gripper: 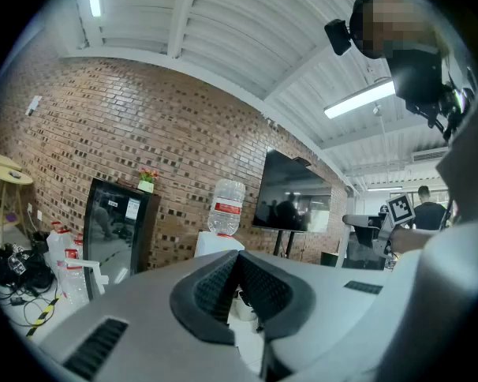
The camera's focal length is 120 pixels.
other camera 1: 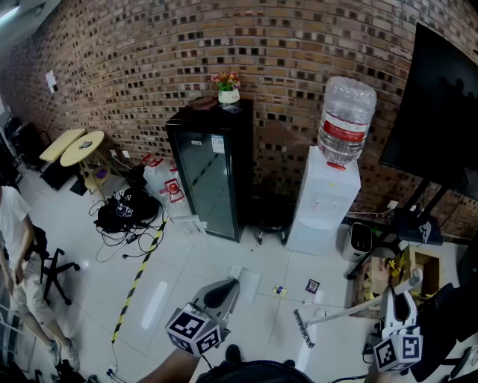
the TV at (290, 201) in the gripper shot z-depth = 117 cm.
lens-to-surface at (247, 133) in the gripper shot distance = 147 cm.
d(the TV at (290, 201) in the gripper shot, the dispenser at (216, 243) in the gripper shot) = 83 cm.
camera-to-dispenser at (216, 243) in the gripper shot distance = 79 cm.
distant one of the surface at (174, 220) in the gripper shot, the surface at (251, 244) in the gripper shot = The surface at (251, 244) in the gripper shot.
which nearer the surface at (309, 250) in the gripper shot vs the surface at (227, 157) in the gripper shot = The surface at (227, 157) in the gripper shot.
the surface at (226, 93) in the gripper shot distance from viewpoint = 135 cm.
